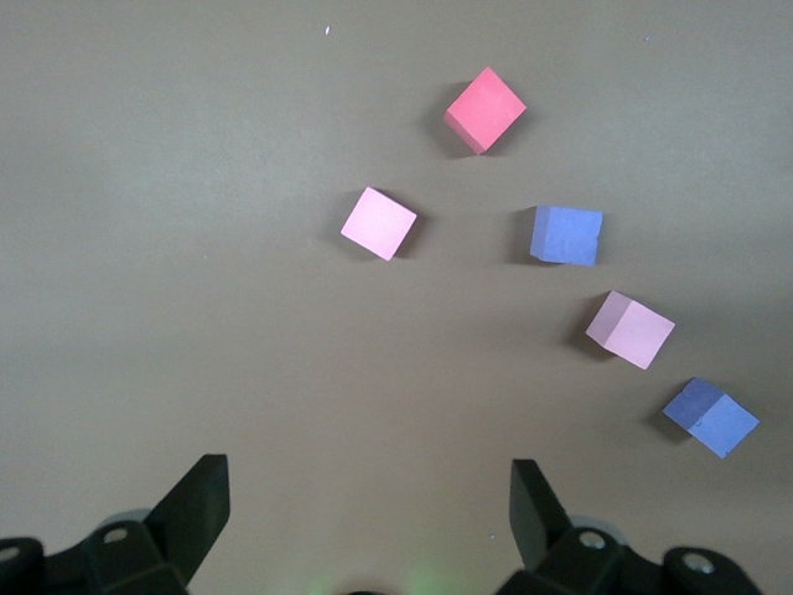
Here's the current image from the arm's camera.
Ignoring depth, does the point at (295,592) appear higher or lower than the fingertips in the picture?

Lower

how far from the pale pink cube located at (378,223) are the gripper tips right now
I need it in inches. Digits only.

15.6

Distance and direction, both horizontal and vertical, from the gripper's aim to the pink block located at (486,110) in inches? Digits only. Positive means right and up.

(3.9, 9.2)

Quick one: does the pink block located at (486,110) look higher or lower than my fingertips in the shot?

Higher

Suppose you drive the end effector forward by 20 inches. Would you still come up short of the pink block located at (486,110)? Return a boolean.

False

